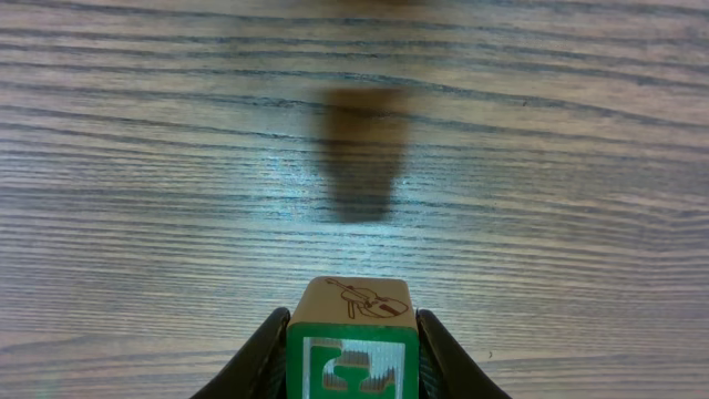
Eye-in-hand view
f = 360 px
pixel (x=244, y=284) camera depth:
0.148 m
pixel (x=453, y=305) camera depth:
0.153 m
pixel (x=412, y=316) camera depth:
0.082 m
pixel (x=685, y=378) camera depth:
0.186 m
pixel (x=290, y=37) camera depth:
0.088 m
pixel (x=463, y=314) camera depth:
0.157 m
